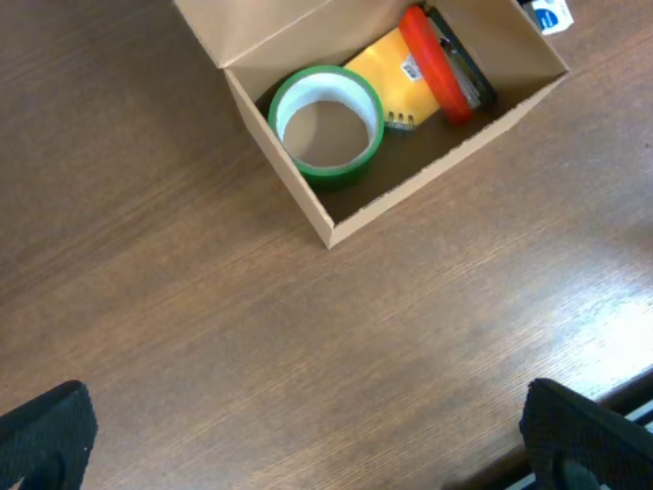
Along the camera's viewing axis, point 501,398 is 366 mm out.
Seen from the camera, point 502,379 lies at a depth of 368 mm.
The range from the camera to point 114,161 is 388 mm.
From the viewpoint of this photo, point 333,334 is 371 mm away.
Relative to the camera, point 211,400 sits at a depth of 364 mm.
